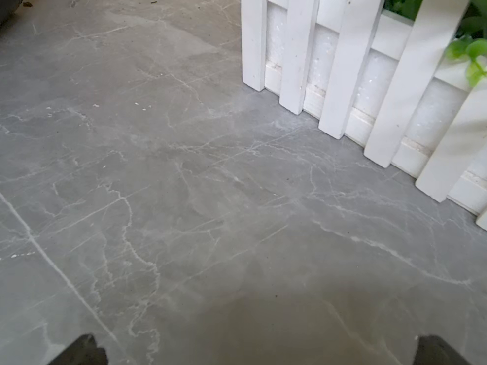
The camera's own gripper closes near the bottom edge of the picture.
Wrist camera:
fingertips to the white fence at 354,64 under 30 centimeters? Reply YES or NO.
YES.

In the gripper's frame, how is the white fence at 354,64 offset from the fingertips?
Right by 5.6 centimeters, up by 5.0 centimeters, forward by 13.2 centimeters.

